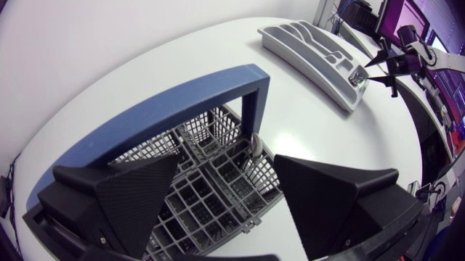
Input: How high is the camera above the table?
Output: 27.2 centimeters.
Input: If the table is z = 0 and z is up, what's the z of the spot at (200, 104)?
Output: 21.4 centimeters.
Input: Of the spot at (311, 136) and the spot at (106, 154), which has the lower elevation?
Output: The spot at (311, 136).
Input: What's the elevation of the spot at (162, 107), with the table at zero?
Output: 21.7 centimeters.
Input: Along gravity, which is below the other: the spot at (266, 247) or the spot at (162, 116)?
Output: The spot at (266, 247).
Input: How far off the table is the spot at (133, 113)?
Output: 21.8 centimeters.
